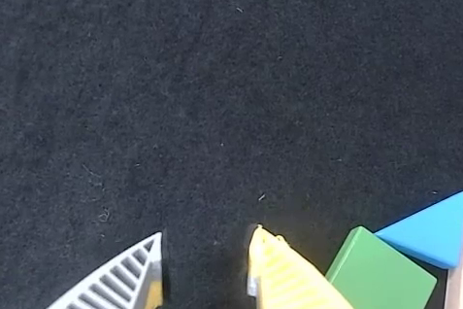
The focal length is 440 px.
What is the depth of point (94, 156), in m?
0.175
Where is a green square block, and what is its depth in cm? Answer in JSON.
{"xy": [380, 283], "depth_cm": 16.2}
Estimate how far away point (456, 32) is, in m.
0.217
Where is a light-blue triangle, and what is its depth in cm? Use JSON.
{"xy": [429, 229], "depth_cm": 17.6}
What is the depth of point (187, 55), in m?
0.196
